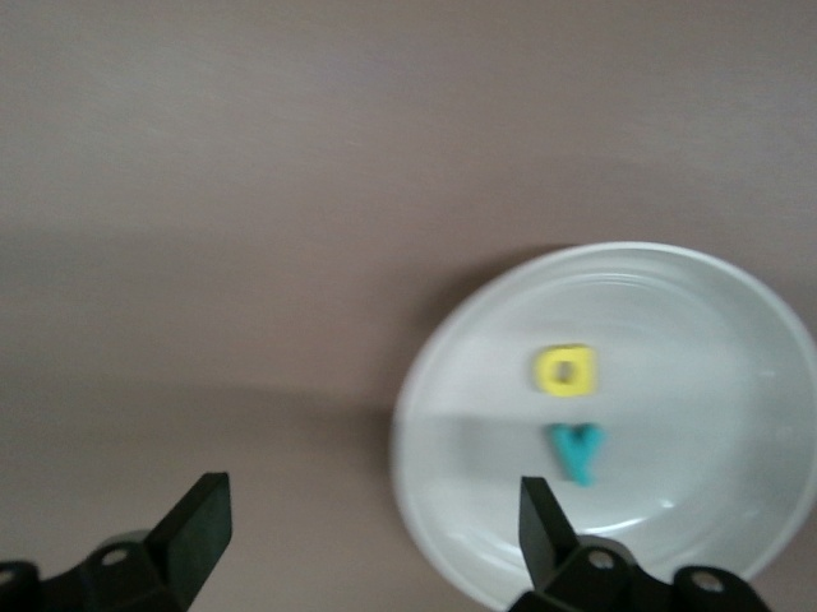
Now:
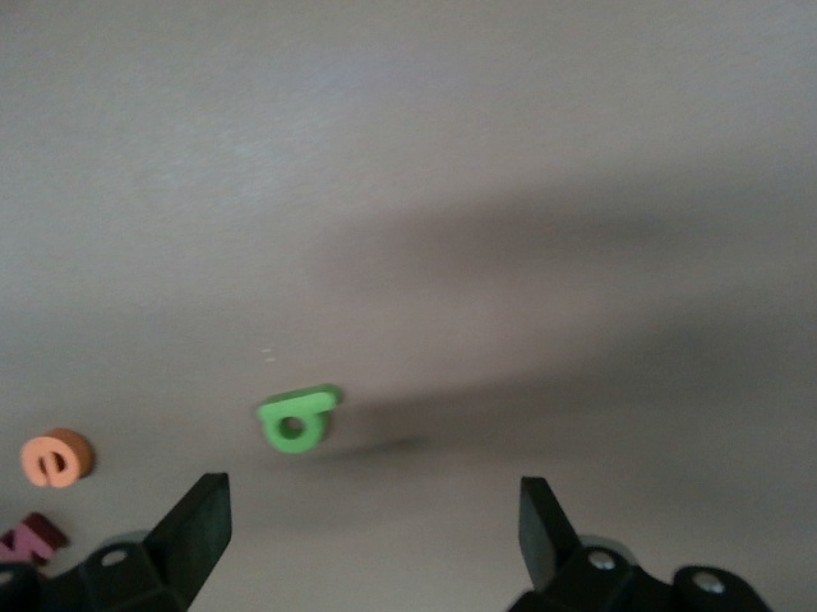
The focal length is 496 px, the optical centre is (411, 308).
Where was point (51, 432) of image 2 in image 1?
out of view
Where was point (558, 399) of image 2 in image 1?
[98, 348]
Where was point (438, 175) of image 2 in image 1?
[21, 144]
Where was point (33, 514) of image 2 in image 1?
out of view
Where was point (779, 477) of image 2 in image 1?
[261, 455]
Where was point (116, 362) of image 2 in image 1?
out of view
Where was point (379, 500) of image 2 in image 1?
out of view
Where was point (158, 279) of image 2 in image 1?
out of view
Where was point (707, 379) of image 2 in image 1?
[213, 363]
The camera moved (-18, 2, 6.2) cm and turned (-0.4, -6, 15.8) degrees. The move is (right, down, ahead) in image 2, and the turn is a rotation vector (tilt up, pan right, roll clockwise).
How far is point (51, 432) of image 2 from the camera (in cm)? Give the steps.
Same point in image 1: out of view, so can't triangulate
Estimated depth ≈ 21.1 cm
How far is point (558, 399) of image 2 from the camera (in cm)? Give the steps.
Same point in image 1: (98, 348)
Lens distortion: small
With the camera's turn undone = (98, 348) rotated by (0.4, 6, -15.8) degrees = (187, 415)
Parallax in x = 187 − 558 = -371 px
Pixels from centre = 187 − 411 = -224 px
Depth = (focal length × move right − pixels from centre × move ahead) / parallax = (496 × (-18) − (-224) × 6.2) / (-371) = (-8928 − (-1388.8)) / (-371) = -7539.2 / (-371) = 20.3 cm
